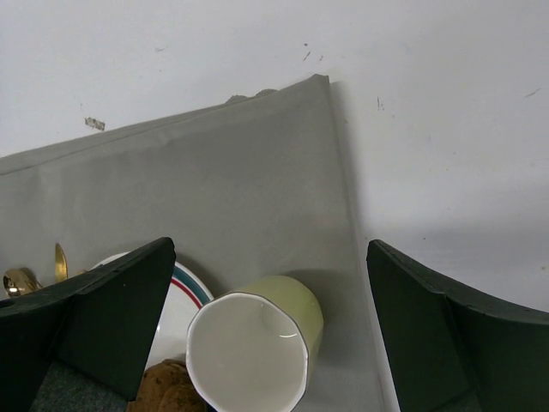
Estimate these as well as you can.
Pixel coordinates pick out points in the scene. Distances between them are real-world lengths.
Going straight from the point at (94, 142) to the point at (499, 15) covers 42.3 cm.
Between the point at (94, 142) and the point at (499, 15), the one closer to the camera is the point at (499, 15).
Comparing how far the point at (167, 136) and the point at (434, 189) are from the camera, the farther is the point at (167, 136).
